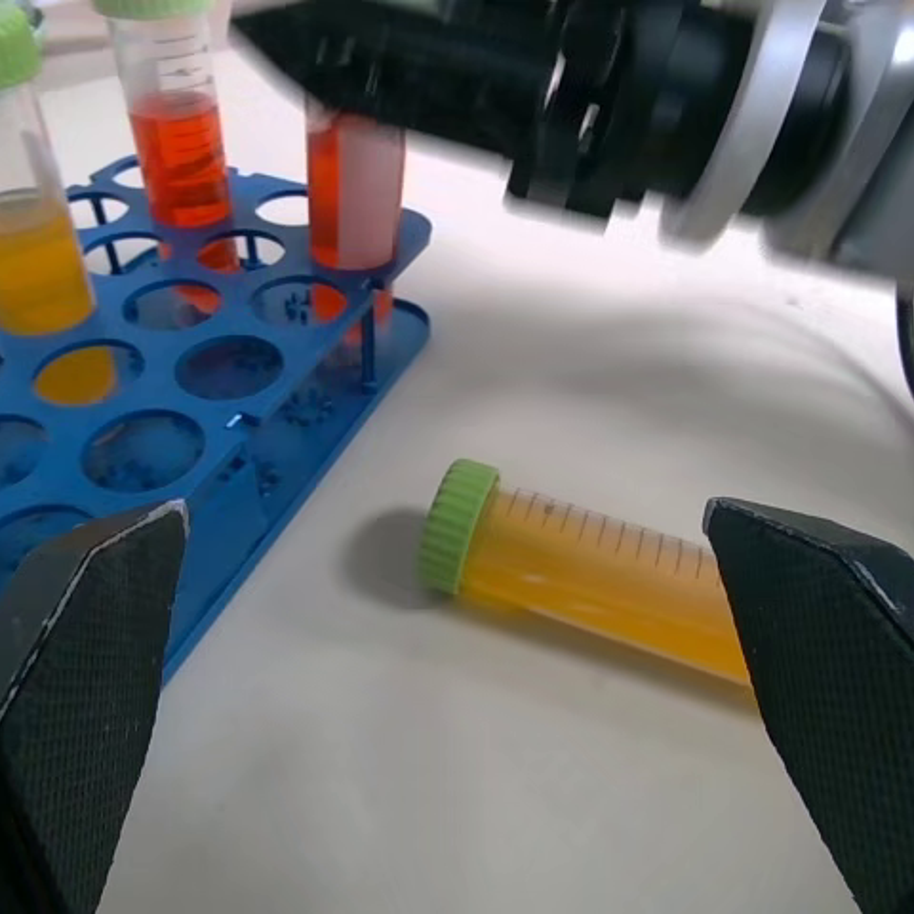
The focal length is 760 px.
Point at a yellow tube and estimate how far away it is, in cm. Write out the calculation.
Pixel: (501, 547)
Edges: (578, 626), (617, 520)
Size in the image = √((617 - 578)² + (626 - 520)²) = 113 px
Physical size ≈ 2.7 cm
Depth = focal length × physical size / size in the image = 760 × 2.7 / 113 = 18.2 cm
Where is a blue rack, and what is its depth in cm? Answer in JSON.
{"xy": [238, 398], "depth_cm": 19.6}
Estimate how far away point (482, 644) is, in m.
0.186
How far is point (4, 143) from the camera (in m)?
0.172
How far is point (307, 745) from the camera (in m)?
0.167
